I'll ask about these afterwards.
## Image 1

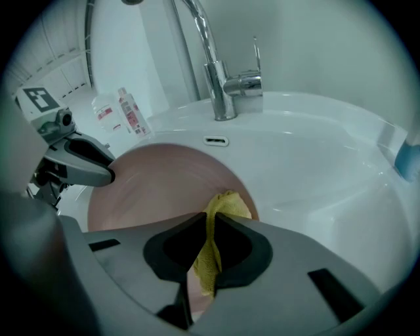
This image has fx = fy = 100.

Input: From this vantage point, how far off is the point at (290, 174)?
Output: About 0.121 m.
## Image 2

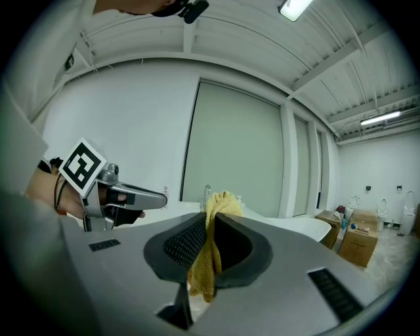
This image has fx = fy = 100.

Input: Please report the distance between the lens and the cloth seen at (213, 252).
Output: About 0.088 m.
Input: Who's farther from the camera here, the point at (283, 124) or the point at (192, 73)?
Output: The point at (283, 124).
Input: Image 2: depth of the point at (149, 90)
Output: About 1.001 m.
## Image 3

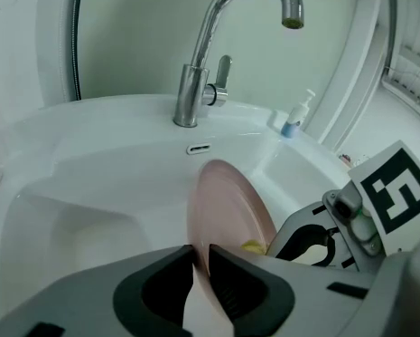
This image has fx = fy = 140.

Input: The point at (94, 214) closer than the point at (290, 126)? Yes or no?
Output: Yes.
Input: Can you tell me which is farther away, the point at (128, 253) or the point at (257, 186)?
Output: The point at (257, 186).
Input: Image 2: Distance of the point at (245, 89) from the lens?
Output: About 1.402 m.
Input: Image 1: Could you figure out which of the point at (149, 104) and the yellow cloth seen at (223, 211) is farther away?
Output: The point at (149, 104).
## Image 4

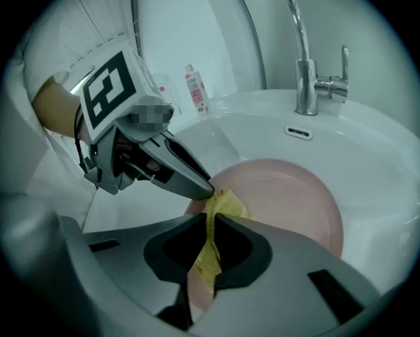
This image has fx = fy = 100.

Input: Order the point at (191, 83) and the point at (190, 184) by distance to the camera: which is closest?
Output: The point at (190, 184).
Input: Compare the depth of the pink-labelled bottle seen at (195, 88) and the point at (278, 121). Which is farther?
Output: The pink-labelled bottle seen at (195, 88).
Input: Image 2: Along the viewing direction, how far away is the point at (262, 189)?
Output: About 1.362 m.
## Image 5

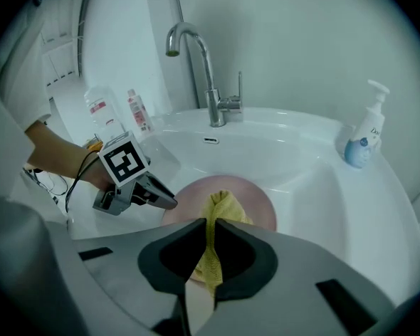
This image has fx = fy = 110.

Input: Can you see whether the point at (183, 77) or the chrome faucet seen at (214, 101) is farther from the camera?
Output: The point at (183, 77).
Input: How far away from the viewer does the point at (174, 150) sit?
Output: About 0.410 m.
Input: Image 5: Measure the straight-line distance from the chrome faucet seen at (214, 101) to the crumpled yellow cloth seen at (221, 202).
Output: About 0.259 m.
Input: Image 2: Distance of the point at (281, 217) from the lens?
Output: About 1.317 m.
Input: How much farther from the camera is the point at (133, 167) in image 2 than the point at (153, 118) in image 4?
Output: 0.824 m.
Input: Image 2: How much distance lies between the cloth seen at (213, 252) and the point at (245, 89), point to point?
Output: About 2.006 m.
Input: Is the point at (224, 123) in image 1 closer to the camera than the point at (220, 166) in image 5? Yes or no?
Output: Yes.
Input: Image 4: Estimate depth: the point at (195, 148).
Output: About 0.363 m.
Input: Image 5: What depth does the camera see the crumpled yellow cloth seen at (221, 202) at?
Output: About 0.123 m.
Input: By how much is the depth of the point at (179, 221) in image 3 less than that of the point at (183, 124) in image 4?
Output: 0.135 m.
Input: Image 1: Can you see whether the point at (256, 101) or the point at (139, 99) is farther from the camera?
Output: The point at (139, 99).
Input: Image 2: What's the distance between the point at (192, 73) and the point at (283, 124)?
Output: About 1.766 m.
